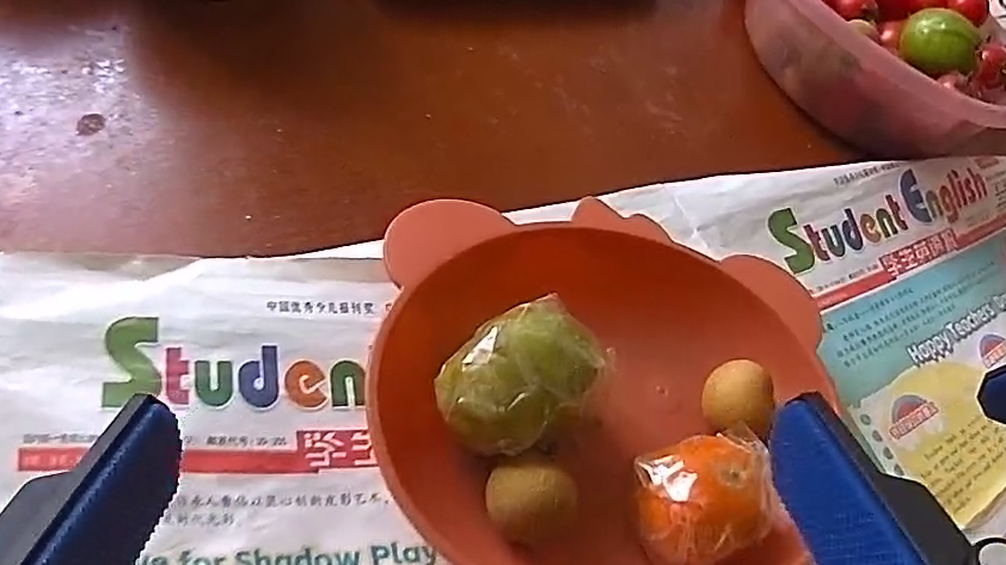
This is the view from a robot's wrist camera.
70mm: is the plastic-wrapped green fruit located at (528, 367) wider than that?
Nope.
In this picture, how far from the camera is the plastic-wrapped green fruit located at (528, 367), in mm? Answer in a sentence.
The depth of the plastic-wrapped green fruit located at (528, 367) is 194mm.
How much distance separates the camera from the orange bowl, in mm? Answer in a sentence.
Along the camera's viewing axis, the orange bowl is 256mm out.
